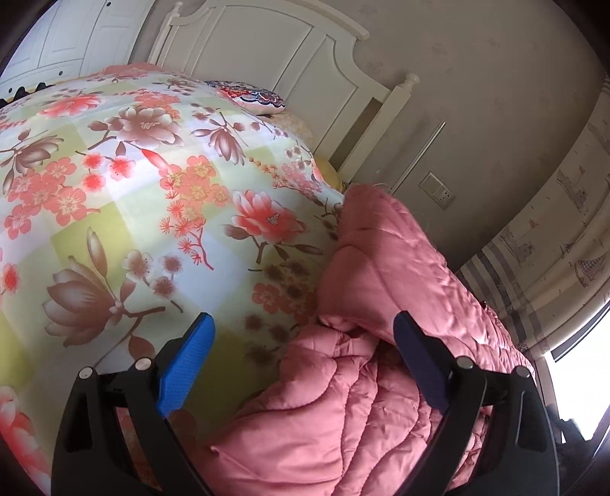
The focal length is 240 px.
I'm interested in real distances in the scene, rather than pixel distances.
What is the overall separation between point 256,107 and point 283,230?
2.091ft

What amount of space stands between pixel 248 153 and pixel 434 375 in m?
0.280

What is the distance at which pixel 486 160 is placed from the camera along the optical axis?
0.756m

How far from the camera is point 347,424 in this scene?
0.331ft

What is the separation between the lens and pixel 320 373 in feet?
0.362

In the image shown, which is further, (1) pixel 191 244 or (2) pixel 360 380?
(1) pixel 191 244

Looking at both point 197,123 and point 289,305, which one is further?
point 197,123

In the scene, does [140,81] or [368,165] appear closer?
[140,81]

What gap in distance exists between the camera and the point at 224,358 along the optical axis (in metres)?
0.123

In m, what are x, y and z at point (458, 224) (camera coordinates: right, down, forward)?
(0.738, -0.128, 0.947)

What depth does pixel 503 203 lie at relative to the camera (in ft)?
2.639

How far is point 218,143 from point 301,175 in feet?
0.485

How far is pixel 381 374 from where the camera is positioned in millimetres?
136

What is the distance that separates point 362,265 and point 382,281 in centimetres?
1.7

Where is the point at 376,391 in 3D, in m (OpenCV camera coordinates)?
(0.046, 0.089, 0.126)

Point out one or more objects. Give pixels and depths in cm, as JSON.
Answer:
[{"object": "headboard", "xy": [305, 57], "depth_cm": 76.2}, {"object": "bed", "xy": [114, 191], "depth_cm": 12.4}, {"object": "pink quilted coat", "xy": [381, 305], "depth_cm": 13.3}]

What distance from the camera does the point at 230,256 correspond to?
178 mm

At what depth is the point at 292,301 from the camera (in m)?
0.180
